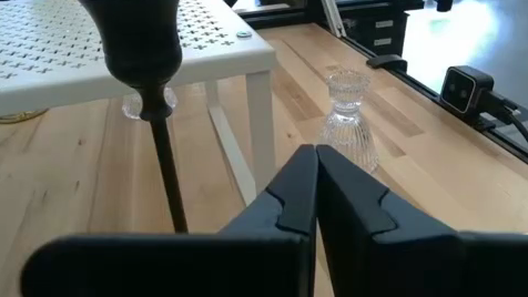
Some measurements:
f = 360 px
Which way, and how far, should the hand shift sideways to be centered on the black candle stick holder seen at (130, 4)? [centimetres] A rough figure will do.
6 cm left.
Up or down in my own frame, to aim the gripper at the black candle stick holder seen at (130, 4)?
Up.
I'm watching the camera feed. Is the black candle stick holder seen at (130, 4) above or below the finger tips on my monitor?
Above.
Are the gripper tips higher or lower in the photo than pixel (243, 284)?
Higher.
